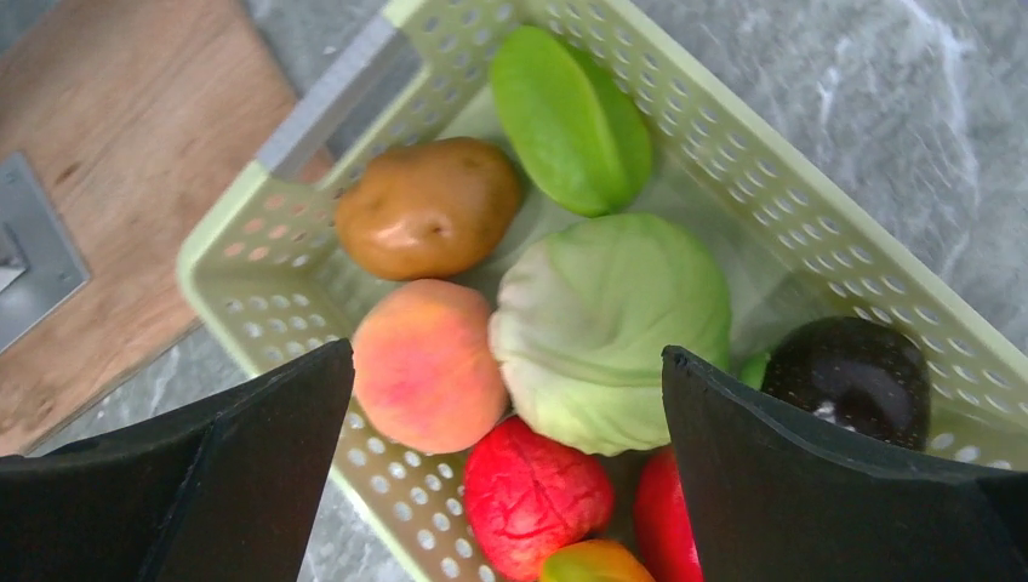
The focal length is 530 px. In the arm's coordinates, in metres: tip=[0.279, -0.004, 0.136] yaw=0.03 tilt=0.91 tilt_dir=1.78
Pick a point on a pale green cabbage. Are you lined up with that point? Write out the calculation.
Pale green cabbage: pixel (615, 287)
Where the gripper would land if it went straight down: (535, 343)
Error right in the picture ≈ 0.029 m
Error up in the picture ≈ 0.020 m
Picture right, in the arm's axes = (cos(yaw), sin(yaw)) = (cos(0.03), sin(0.03)) = (1.000, 0.030)
Picture up, in the arm's axes = (-sin(yaw), cos(yaw)) = (-0.030, 1.000)
Move = error right × picture right + error up × picture up = 0.029 × (1.000, 0.030) + 0.020 × (-0.030, 1.000) = (0.028, 0.021) m
Goal = tip + move = (0.279, -0.004) + (0.028, 0.021) = (0.307, 0.017) m
Length of the move = √(0.028² + 0.021²) = 0.035 m
Lined up (within 0.02 m)? 0.035 ≥ 0.02, so no
